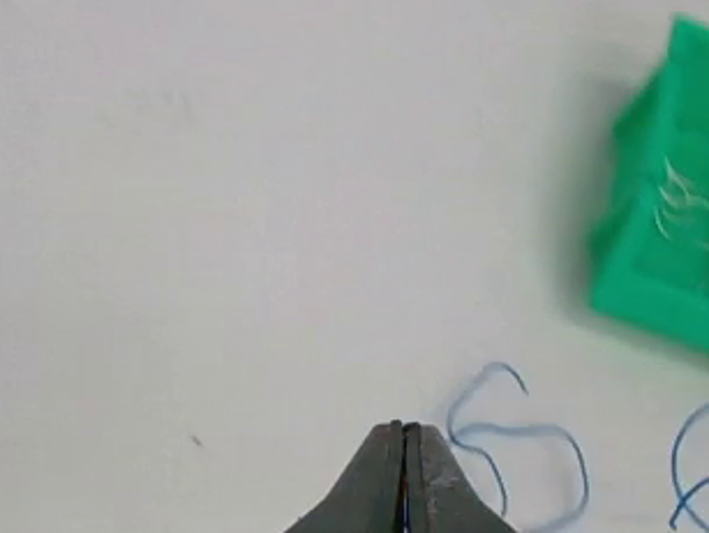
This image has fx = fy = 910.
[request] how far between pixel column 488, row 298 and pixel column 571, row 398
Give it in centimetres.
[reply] 7 centimetres
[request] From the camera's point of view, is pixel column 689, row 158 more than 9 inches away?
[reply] Yes
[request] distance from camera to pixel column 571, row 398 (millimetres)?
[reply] 493 millimetres
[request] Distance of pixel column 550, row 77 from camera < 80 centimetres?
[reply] Yes
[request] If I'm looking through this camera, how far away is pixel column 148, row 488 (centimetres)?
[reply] 43 centimetres
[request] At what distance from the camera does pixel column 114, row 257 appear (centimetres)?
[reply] 48 centimetres
